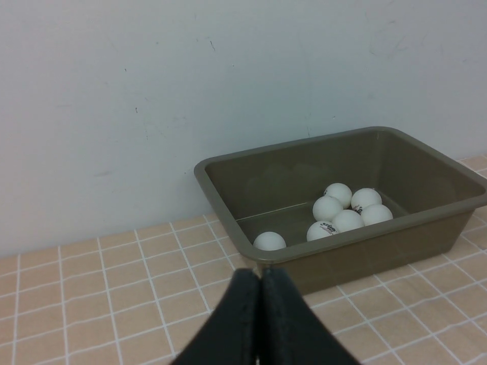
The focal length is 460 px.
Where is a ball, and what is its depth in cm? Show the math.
Location: (326, 208)
Edges: (315, 218), (336, 199)
Size in the image = √((336 − 315)² + (218 − 199)²) = 28 px
Physical size ≈ 3.8 cm
Distance from the camera = focal length × physical size ÷ size in the image = 460 × 3.8 ÷ 28 = 62.4 cm
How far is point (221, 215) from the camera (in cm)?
49.1
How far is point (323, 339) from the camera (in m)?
0.082
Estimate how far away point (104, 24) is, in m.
0.498
